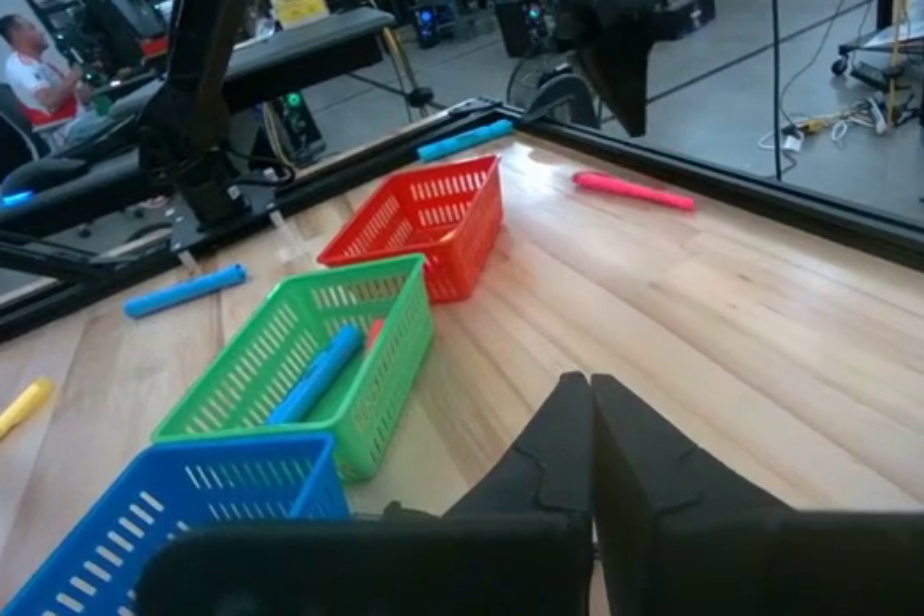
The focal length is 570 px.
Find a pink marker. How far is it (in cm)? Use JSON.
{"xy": [595, 182], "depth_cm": 52.4}
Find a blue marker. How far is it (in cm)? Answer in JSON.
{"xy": [154, 301], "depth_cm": 55.6}
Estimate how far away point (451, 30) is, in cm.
667.3
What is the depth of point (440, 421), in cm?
32.9
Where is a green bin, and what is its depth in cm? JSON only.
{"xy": [324, 300], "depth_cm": 40.8}
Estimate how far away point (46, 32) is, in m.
3.50
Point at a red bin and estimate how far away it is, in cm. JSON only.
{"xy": [430, 213], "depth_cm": 53.5}
